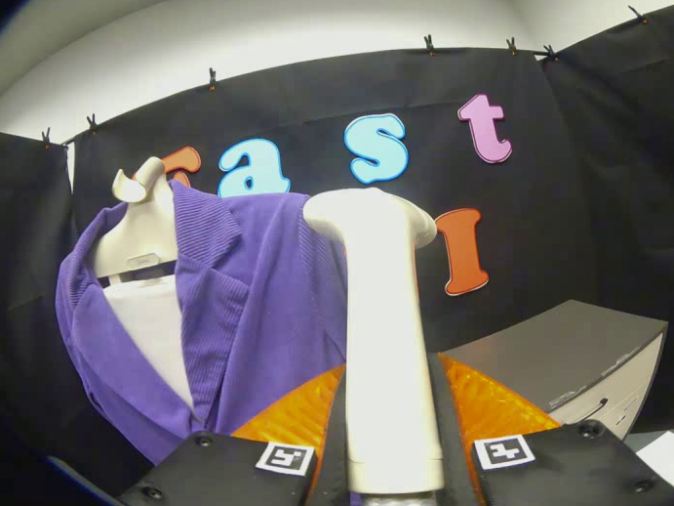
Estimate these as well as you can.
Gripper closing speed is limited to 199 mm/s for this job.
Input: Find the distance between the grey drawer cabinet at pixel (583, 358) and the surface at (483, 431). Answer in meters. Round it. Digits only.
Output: 0.63
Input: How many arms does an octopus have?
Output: An octopus has eight arms.
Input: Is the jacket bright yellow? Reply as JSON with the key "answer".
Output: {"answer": "no"}
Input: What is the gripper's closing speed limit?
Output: The gripper's closing speed is limited to 199 mm/s.
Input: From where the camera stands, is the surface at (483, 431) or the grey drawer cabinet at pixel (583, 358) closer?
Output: surface at (483, 431)
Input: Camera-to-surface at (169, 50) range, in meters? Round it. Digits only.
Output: 1.48
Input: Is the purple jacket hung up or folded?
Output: Hung up
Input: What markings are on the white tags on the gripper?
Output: Black-and-white square marker patterns
